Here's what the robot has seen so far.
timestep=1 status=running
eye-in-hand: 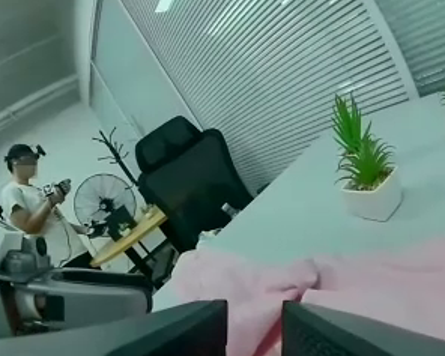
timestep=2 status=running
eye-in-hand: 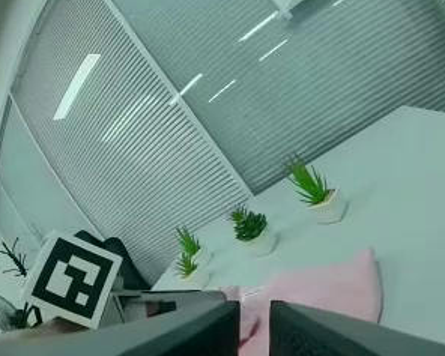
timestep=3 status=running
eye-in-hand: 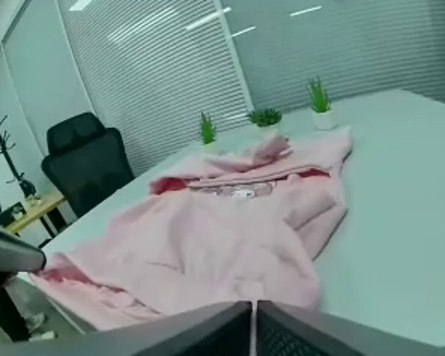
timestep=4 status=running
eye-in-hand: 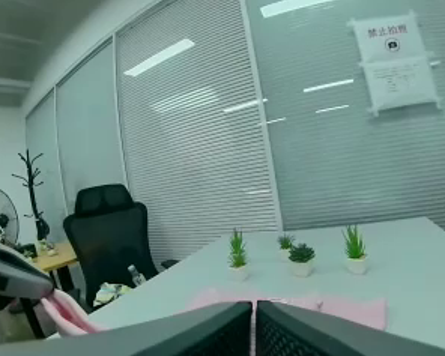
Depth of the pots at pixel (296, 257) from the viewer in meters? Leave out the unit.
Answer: 0.56
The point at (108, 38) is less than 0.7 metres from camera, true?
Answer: No.
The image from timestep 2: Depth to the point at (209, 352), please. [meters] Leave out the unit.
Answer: 0.08
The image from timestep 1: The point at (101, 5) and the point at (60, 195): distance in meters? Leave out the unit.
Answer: 1.46
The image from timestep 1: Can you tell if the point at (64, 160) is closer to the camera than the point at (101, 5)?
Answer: No.
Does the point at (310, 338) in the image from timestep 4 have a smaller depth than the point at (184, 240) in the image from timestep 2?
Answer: Yes.
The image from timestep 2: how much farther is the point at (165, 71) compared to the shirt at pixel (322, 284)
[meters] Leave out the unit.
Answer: 0.72
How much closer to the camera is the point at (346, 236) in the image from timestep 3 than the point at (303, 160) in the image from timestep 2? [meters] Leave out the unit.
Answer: 0.69
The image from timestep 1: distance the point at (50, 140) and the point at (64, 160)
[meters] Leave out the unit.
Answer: 0.36
